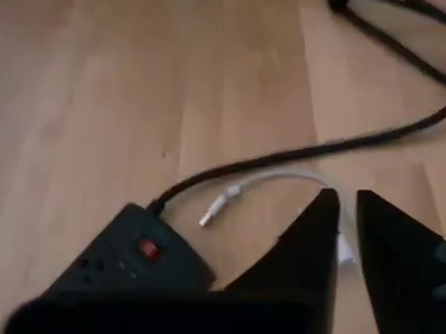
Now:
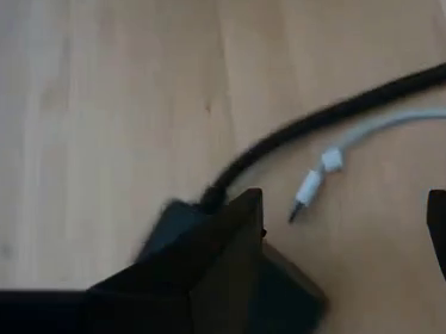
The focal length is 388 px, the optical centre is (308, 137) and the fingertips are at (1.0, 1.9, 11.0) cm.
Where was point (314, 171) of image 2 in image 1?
[222, 196]
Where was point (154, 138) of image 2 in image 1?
[122, 166]
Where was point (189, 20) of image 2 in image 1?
[162, 94]
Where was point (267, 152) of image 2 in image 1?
[196, 183]
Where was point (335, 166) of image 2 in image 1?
[235, 194]
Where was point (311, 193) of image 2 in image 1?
[217, 209]
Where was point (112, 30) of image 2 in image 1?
[107, 90]
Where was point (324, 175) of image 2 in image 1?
[227, 199]
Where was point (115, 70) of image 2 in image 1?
[103, 118]
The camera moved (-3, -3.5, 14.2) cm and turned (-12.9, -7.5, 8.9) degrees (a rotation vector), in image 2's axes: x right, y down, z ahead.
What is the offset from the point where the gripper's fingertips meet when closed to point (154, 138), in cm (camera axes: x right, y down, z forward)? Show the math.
Same point in image 1: (122, 166)
Lens distortion: small
With the camera's turn undone = (122, 166) rotated by (12.9, 7.5, -8.9) degrees = (181, 103)
Shift in y = 103 − 138 = -35 px
Pixels from centre = 103 − 137 = -34 px
Depth = (focal length × move down − pixels from centre × move ahead) ÷ shift = (388 × (-3.5) − (-34) × 14.2) ÷ (-35) = (-1358 − (-482.8)) ÷ (-35) = -875.2 ÷ (-35) = 25.0 cm
Right of the camera = (x − centre x) × depth ÷ focal length = (154 − 308) × 25.0 ÷ 388 = -9.9 cm
Down from the camera = (y − centre y) × depth ÷ focal length = (138 − 137) × 25.0 ÷ 388 = 0.1 cm
Offset = (right, down, depth) − fingertips = (-9.9, 0.1, 25.0) − (1.0, 1.9, 11.0) = (-10.9, -1.8, 14.0) cm
Would the fingertips close on that exact spot? no
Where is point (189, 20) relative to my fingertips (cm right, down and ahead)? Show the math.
Same point in image 1: (162, 94)
Lens distortion: small, but the parallax is too slight for a reliable depth
Estimated depth ≈ 27.1 cm
Right of the camera = (x − centre x) × depth ÷ focal length = (189 − 308) × 27.1 ÷ 388 = -8.3 cm
Down from the camera = (y − centre y) × depth ÷ focal length = (20 − 137) × 27.1 ÷ 388 = -8.2 cm
Offset = (right, down, depth) − fingertips = (-8.3, -8.2, 27.1) − (1.0, 1.9, 11.0) = (-9.3, -10.1, 16.1) cm
Would the fingertips close on that exact spot? no
